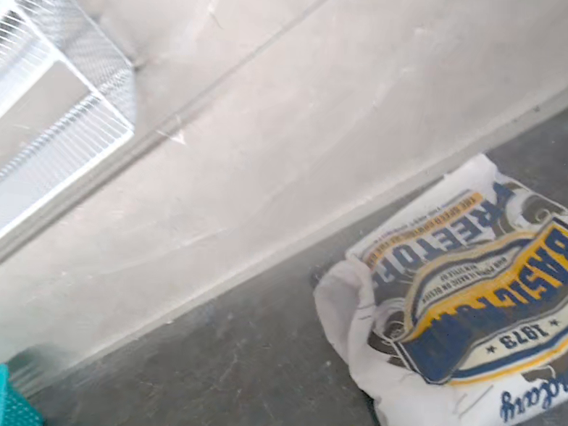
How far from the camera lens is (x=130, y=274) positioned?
0.65m

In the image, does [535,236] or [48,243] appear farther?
[48,243]

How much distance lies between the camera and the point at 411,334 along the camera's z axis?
0.47 metres

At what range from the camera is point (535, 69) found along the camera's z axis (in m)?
0.60

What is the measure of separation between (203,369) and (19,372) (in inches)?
15.38

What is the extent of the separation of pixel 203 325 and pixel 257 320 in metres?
0.09

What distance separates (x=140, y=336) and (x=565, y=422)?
521 millimetres

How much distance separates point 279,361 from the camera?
0.55 m

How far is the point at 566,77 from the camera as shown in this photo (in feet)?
2.00

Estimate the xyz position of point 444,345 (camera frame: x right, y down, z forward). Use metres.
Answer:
(0.133, 0.110, 0.442)

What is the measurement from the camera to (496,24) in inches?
21.84

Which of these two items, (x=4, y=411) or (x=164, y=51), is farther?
(x=4, y=411)

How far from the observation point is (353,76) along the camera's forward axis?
551 mm

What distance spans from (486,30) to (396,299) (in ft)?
0.87

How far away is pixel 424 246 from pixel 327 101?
0.581 feet

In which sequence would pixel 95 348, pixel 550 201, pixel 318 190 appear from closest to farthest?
1. pixel 550 201
2. pixel 318 190
3. pixel 95 348

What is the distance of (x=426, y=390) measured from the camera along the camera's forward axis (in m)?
0.42

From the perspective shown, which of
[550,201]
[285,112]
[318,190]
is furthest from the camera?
[318,190]

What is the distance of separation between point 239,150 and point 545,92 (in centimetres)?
33.5

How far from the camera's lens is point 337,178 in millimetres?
627

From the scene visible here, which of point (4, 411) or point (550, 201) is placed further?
point (4, 411)

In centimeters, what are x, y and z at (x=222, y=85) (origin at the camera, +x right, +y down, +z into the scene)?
(-7.0, -12.0, 52.2)

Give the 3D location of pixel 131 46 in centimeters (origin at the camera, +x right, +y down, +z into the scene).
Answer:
(-15.1, -14.9, 47.7)
